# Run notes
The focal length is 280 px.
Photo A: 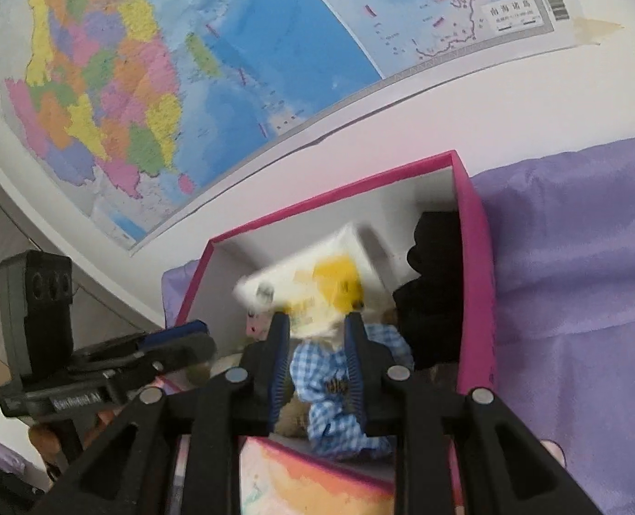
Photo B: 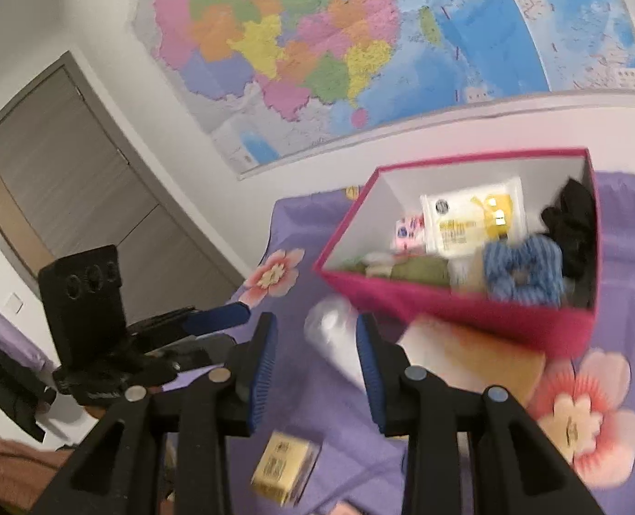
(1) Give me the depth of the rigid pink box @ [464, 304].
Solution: I'd estimate 18.6 cm.
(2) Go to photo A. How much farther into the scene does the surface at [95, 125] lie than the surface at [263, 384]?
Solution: 19.9 cm behind.
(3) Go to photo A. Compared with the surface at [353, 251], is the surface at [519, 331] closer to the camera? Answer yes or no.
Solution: yes
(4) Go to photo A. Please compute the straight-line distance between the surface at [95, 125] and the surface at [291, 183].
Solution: Just about 31.0 cm.
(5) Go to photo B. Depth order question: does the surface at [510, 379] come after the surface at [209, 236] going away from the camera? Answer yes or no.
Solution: no
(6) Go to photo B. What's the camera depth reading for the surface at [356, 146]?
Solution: The surface at [356, 146] sits about 43.5 cm away.
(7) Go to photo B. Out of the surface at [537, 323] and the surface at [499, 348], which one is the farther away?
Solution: Probably the surface at [499, 348].
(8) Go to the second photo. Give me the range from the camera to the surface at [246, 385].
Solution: Somewhere near 7.5 cm.
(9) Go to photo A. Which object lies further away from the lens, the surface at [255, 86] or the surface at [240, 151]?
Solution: The more distant is the surface at [240, 151].
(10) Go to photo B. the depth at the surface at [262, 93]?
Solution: It's about 46.0 cm away.
